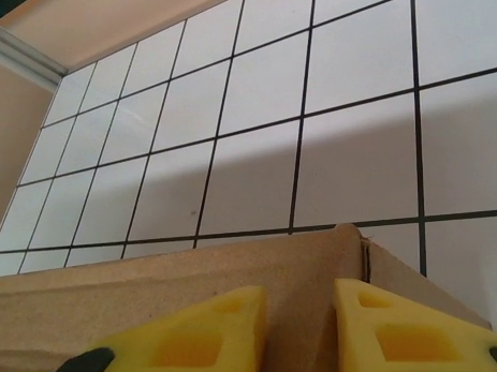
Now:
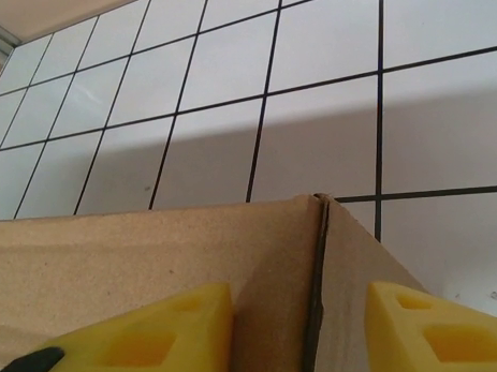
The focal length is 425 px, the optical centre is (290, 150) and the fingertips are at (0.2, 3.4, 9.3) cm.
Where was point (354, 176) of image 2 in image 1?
[396, 196]
